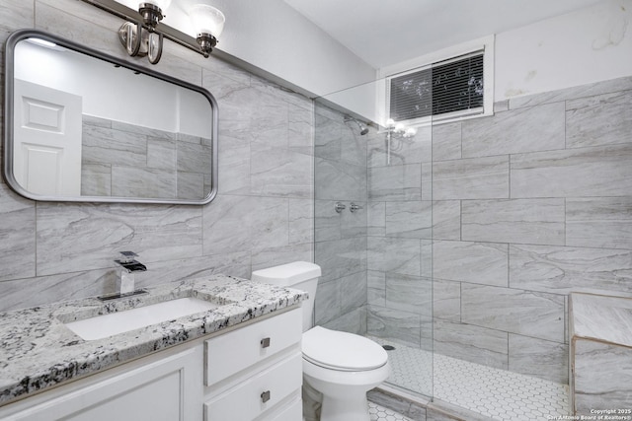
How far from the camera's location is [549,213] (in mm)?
2260

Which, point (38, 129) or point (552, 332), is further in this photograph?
point (552, 332)

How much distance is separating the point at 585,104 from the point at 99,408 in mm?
2984

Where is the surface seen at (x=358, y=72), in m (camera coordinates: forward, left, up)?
(2.85, -0.38, 1.23)

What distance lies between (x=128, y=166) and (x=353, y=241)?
1.57 m

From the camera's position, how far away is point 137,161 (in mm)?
1433

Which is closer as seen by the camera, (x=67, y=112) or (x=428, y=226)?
(x=67, y=112)

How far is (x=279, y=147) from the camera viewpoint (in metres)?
2.16

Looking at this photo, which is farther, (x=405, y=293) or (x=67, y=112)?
(x=405, y=293)

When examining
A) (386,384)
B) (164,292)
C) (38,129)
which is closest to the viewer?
(38,129)

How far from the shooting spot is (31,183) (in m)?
1.14

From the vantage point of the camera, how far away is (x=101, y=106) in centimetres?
132

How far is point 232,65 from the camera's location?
6.02 feet

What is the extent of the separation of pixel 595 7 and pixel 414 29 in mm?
1151

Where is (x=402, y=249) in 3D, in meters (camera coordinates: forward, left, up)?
(2.19, -0.59, -0.27)

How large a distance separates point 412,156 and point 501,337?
5.10 ft

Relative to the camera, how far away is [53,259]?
1.20 m

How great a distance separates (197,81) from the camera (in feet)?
5.41

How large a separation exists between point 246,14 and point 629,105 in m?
2.45

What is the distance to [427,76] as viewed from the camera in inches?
84.7

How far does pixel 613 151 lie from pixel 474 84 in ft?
3.41

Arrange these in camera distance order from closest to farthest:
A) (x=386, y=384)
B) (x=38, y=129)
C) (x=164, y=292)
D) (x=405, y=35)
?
(x=38, y=129), (x=164, y=292), (x=386, y=384), (x=405, y=35)

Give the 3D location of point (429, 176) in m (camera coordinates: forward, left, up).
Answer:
(2.12, -0.75, 0.22)
